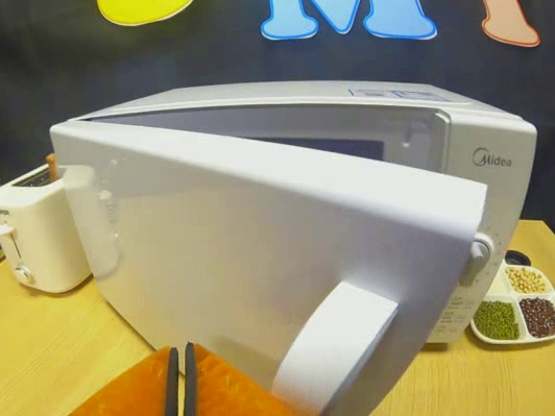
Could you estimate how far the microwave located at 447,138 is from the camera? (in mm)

approx. 181 mm

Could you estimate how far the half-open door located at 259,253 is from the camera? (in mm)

approx. 133 mm

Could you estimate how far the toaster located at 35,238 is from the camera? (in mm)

approx. 320 mm

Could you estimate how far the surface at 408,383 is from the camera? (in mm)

approx. 244 mm

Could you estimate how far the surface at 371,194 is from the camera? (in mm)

approx. 101 mm

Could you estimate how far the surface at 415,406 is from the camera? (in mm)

approx. 219 mm

